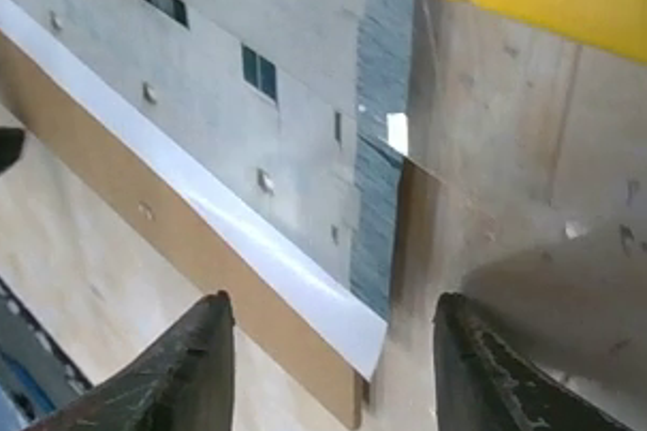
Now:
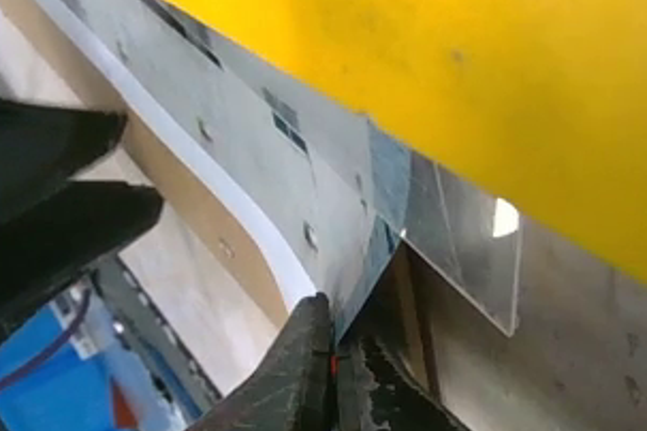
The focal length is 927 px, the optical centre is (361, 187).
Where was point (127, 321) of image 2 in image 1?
out of view
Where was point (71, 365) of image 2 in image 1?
out of view
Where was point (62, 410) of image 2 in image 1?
out of view
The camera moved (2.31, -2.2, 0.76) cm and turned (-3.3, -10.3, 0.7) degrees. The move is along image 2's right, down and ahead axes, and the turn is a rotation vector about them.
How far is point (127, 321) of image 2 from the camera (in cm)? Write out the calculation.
Match in image 1: out of view, so can't triangulate
Depth ≈ 51.6 cm
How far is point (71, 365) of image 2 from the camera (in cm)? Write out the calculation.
Match in image 1: out of view, so can't triangulate
Depth ≈ 103.9 cm
